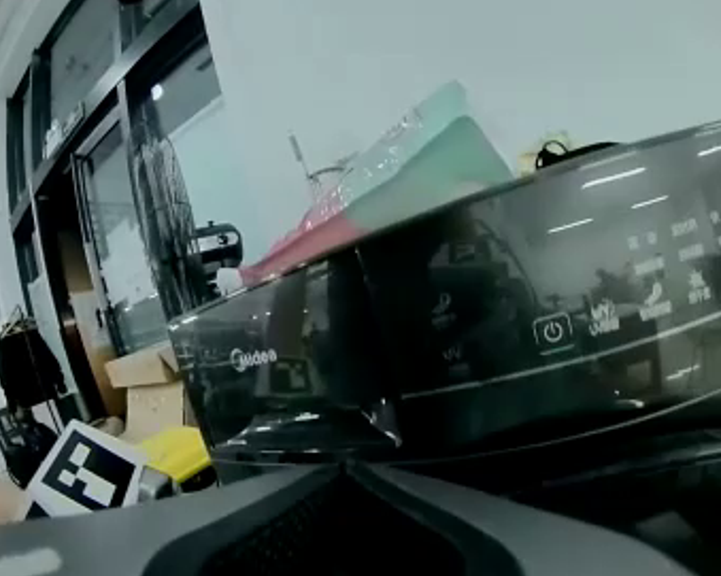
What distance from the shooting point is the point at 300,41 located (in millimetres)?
946

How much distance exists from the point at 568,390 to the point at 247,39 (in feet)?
4.612

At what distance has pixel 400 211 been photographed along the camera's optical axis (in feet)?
0.649

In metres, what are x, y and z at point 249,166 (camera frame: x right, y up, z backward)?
(-0.380, 0.425, -1.053)

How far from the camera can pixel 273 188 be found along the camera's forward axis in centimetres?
103.6

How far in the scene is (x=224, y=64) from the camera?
40.97 inches

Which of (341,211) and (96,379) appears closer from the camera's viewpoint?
(341,211)

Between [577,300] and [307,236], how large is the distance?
0.562 feet

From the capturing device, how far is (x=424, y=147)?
17.1 centimetres

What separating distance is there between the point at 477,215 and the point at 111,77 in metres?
2.601

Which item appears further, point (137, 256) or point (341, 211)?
point (137, 256)

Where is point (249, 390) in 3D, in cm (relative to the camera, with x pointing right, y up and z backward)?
(-8.2, -7.6, -22.4)

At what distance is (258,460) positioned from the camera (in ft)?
0.758

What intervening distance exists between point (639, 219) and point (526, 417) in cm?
11.4

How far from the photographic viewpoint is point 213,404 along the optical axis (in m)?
0.245

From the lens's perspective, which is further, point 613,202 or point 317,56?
point 317,56

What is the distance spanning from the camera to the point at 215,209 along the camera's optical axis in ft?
4.963
